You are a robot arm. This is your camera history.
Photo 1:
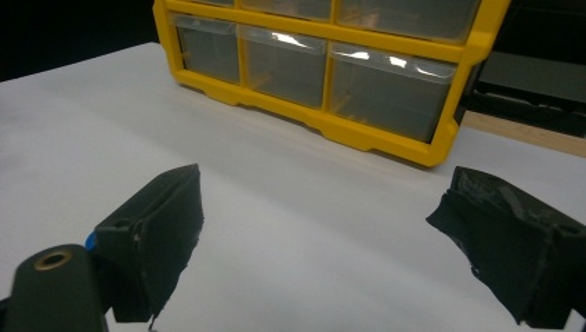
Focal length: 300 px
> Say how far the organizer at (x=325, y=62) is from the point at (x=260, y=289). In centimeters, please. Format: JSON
{"value_cm": 22.8}
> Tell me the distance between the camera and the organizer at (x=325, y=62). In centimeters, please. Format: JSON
{"value_cm": 31.4}
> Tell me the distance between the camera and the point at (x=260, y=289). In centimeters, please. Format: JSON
{"value_cm": 20.3}
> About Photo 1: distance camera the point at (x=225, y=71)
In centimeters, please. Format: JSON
{"value_cm": 40.5}
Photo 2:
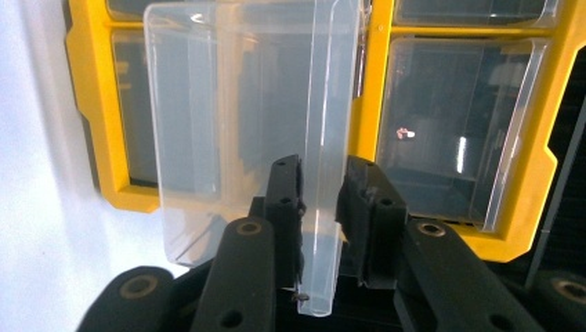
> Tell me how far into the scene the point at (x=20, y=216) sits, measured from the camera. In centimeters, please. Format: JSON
{"value_cm": 19.1}
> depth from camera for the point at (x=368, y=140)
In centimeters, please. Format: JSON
{"value_cm": 19.1}
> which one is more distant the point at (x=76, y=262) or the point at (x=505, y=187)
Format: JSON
{"value": "point at (x=76, y=262)"}
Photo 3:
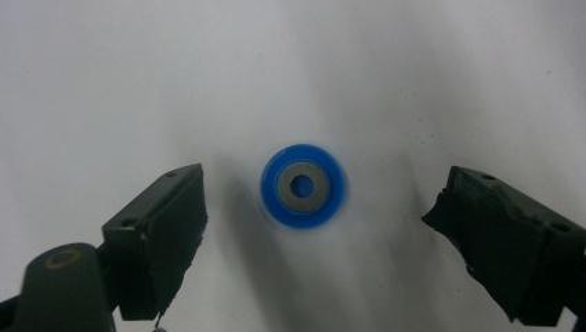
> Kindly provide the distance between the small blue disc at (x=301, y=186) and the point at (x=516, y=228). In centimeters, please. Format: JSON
{"value_cm": 6.3}
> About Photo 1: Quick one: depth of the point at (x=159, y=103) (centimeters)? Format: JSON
{"value_cm": 41.8}
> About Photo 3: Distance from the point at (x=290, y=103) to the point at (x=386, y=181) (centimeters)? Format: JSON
{"value_cm": 4.7}
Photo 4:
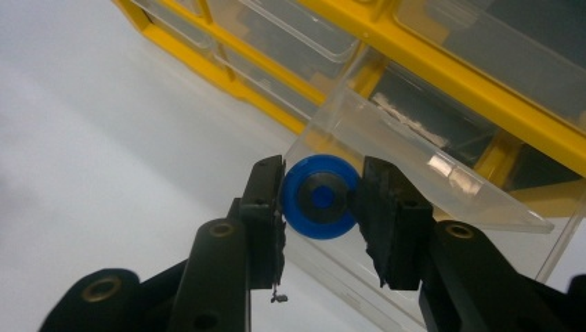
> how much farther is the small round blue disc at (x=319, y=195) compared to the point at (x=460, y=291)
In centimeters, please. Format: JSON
{"value_cm": 6.1}
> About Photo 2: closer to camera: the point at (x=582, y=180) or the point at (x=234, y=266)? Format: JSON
{"value": "point at (x=234, y=266)"}
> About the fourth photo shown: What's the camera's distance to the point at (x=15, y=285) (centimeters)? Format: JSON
{"value_cm": 31.2}
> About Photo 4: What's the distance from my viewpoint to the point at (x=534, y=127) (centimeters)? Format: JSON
{"value_cm": 12.0}
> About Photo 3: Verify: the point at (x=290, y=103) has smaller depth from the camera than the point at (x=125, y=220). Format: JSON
{"value": false}
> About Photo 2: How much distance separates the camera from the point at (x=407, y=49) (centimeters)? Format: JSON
{"value_cm": 18.3}
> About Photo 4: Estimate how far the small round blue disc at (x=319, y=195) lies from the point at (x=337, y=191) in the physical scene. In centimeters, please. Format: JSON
{"value_cm": 0.7}
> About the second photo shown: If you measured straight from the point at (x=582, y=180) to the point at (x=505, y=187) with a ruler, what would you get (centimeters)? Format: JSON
{"value_cm": 152.6}
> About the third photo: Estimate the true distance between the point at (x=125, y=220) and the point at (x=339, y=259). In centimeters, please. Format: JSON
{"value_cm": 7.6}
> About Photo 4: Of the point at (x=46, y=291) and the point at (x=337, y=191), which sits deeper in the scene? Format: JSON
{"value": "point at (x=46, y=291)"}
